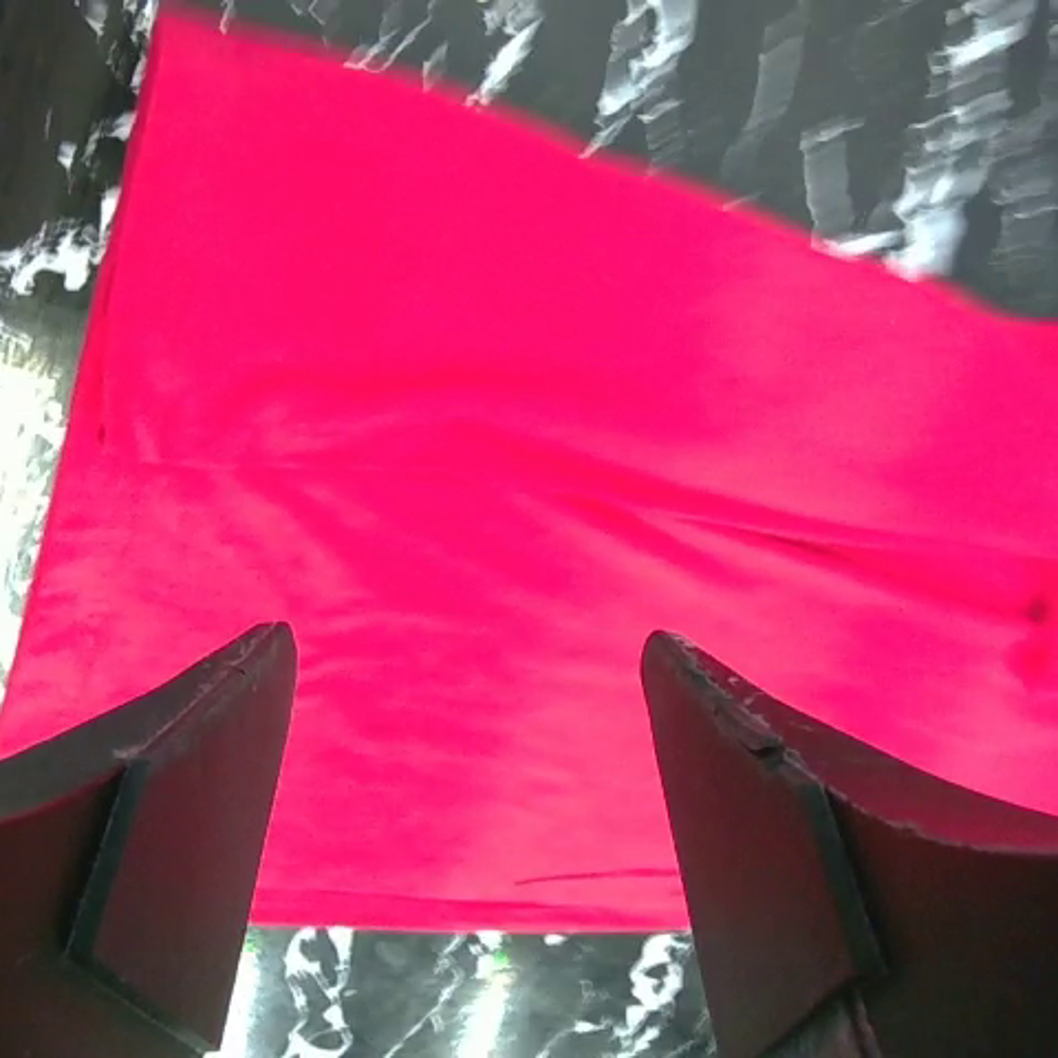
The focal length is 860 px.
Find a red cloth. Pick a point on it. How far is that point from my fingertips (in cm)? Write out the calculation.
Where the fingertips would meet: at (468, 648), depth ≈ 14.9 cm
Red cloth: at (472, 402), depth ≈ 30.3 cm
Forward = object depth − fingertip depth = 30.3 − 14.9 = 15.4 cm
Right of the fingertips ≈ -0.1 cm
Down from the fingertips ≈ -6.7 cm
Distance = √(forward² + right² + down²) = √(15.4² + (-0.1)² + (-6.7)²) = 16.8 cm
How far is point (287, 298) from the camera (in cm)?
27.6
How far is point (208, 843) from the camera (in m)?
0.104
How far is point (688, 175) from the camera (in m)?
0.301
